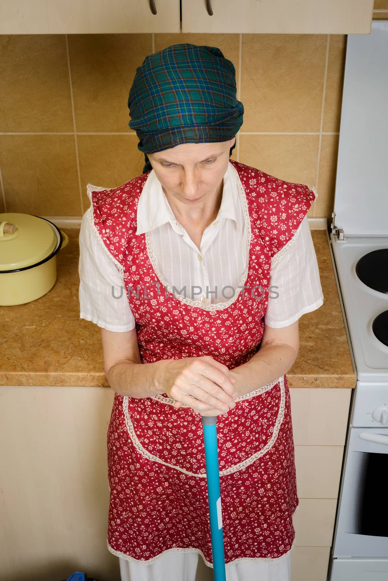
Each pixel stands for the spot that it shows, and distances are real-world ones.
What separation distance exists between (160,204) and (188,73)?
0.83 feet

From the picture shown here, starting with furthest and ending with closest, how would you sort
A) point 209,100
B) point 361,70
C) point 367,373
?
point 361,70 > point 367,373 > point 209,100

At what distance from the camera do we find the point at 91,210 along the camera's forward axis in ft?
3.69

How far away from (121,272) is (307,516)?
91 cm

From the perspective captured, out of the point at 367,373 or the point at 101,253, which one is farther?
the point at 367,373

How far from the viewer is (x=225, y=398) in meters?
0.98

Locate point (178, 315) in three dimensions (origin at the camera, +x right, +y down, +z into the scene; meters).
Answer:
(-0.03, 0.05, 1.12)

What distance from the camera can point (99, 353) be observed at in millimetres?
1430

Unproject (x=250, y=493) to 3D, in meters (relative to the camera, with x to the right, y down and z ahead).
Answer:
(0.12, 0.43, 1.29)

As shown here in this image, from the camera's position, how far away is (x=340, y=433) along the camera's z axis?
148 centimetres

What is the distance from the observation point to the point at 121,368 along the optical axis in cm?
116

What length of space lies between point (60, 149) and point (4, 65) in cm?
26

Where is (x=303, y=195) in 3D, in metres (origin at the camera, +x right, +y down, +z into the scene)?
(0.20, -0.17, 1.12)

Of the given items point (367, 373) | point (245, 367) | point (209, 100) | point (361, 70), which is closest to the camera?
point (209, 100)

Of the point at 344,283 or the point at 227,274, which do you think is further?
the point at 344,283

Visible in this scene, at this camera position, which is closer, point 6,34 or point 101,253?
point 101,253

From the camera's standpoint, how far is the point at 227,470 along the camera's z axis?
48.8 inches

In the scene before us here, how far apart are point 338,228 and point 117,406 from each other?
33.6 inches

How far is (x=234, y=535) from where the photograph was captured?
1336 mm

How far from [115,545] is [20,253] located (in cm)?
73

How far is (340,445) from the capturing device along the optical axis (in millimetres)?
1505

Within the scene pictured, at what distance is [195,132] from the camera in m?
0.91

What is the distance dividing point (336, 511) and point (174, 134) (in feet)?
3.79
